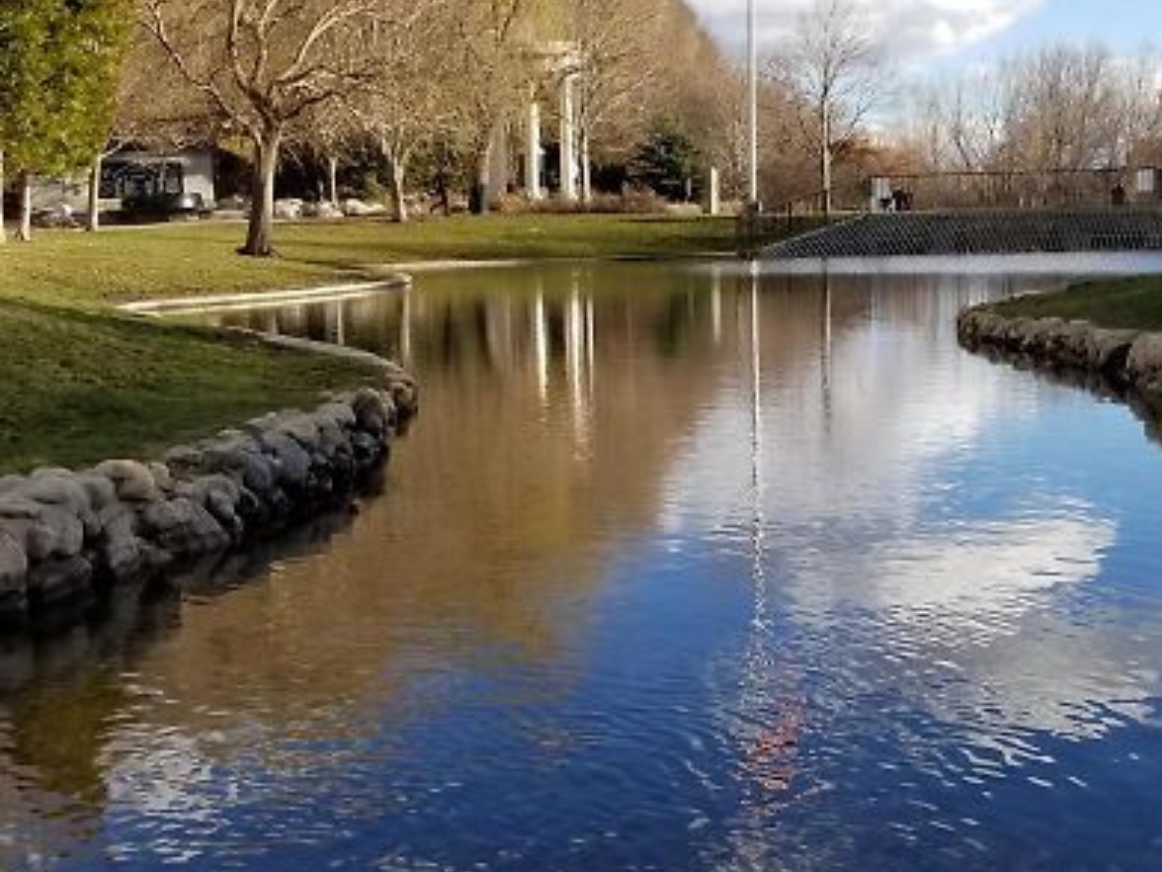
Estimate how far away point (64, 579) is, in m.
9.422
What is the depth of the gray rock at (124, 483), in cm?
1043.0
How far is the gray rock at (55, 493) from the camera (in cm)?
980.9
